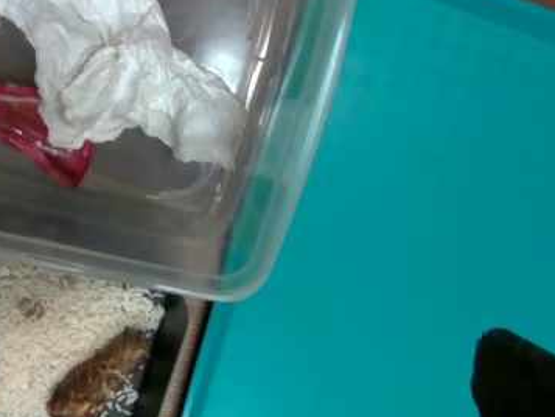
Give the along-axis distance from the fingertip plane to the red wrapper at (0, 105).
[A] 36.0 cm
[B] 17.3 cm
B

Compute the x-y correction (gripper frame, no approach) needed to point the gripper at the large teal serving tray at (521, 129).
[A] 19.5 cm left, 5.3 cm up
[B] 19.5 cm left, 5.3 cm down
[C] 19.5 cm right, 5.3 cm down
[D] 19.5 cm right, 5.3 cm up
C

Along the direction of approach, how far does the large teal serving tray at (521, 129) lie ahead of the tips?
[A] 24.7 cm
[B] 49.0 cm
A

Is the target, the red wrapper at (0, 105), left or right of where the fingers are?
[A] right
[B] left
B

